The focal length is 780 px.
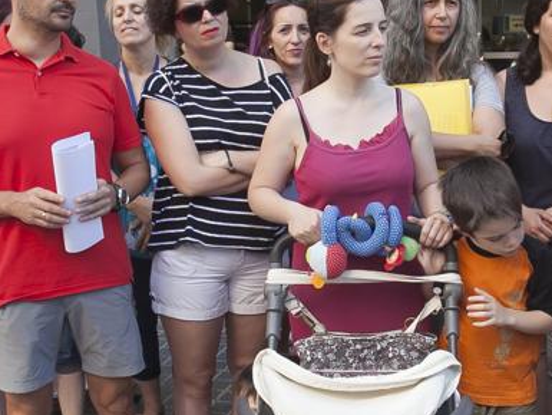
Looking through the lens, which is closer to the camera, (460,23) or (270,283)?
(270,283)

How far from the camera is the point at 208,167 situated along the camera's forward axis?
289 centimetres

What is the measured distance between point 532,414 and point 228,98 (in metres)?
1.59

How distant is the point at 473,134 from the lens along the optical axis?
315cm

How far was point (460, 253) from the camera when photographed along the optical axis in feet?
8.76

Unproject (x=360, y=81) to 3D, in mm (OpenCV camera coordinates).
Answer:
(303, -444, 2684)

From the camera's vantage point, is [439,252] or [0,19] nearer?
[439,252]

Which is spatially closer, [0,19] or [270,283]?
[270,283]

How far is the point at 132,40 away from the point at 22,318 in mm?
1721

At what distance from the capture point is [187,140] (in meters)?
2.93

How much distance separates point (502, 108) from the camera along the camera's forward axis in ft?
10.5

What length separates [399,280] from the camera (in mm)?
2332

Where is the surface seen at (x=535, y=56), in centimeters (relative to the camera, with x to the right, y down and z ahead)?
(109, -63, 314)

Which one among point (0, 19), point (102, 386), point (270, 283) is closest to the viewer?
point (270, 283)

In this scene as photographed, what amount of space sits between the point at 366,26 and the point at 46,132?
3.82 feet

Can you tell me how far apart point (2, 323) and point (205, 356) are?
2.40ft

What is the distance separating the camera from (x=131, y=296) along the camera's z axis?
119 inches

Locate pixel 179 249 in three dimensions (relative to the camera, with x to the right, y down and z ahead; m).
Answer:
(-0.34, 0.15, 3.01)

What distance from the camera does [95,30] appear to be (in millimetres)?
8702

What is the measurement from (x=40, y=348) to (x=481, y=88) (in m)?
2.01

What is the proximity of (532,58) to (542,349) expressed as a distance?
1191 mm

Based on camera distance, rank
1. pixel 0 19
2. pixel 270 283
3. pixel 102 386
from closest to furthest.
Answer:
pixel 270 283 → pixel 102 386 → pixel 0 19

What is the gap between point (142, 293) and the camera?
3.95m
